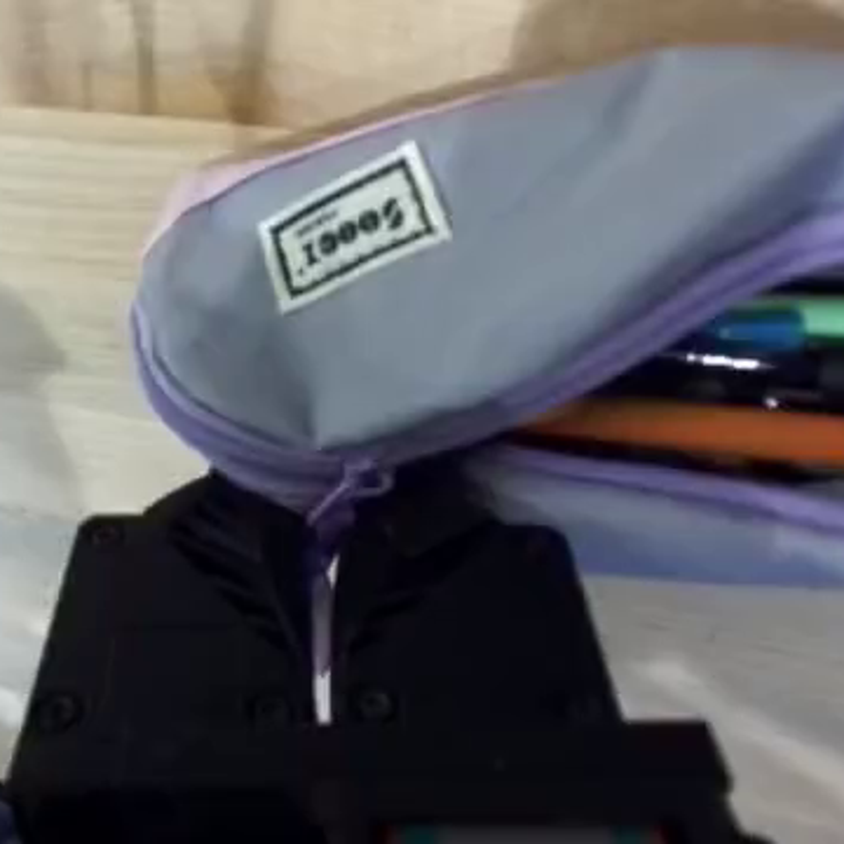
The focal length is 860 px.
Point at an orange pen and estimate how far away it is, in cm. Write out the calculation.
Pixel: (725, 434)
Opposite edges: (717, 461), (722, 405)
Span in pixels = √((722 - 717)² + (461 - 405)²) = 56 px
Physical span ≈ 1.2 cm
Depth = focal length · physical span / span in pixels = 860 · 1.2 / 56 = 18.4 cm
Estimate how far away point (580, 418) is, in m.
0.184
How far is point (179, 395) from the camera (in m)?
0.185
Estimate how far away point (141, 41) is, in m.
0.216
